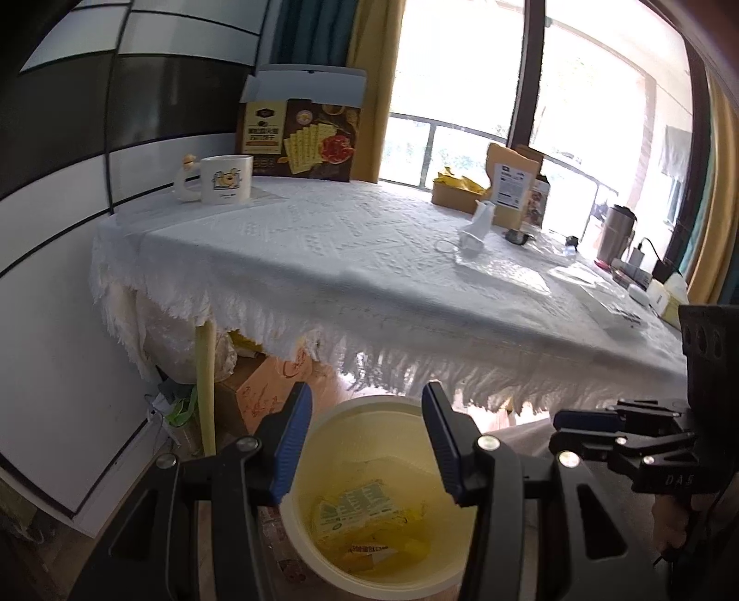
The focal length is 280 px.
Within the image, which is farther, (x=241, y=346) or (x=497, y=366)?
(x=241, y=346)

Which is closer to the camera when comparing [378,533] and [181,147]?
[378,533]

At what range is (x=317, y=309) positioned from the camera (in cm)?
27.8

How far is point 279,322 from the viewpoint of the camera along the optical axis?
297 mm

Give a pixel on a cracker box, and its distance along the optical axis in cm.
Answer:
(300, 138), 62.0 cm

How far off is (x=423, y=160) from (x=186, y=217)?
7.400 ft

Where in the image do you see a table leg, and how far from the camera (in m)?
[206,384], 0.543 m

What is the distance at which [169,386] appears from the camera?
622 millimetres

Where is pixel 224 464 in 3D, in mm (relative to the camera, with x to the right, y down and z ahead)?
(-40, 42, 65)

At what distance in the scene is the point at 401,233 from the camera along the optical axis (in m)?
0.40

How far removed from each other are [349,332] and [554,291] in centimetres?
28.1

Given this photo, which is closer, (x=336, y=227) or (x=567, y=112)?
(x=336, y=227)

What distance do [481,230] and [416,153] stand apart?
84.52 inches

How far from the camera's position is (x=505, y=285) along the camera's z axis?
30.9cm

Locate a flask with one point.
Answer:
[614,233]

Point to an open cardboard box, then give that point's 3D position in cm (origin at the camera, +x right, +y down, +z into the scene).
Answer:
(458, 191), at (22.3, -29.8, 60.9)

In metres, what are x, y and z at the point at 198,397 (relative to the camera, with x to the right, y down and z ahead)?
(-0.393, 0.193, 0.566)

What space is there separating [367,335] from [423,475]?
0.694ft

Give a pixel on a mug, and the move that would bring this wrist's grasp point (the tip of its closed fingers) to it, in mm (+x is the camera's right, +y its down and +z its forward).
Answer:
(226, 178), offset (-233, -264, 264)

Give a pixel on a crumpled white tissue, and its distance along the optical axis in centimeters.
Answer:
[478, 225], 38.8 centimeters

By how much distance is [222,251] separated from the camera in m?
0.28

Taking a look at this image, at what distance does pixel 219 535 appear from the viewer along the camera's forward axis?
42 mm

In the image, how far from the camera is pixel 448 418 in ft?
0.31
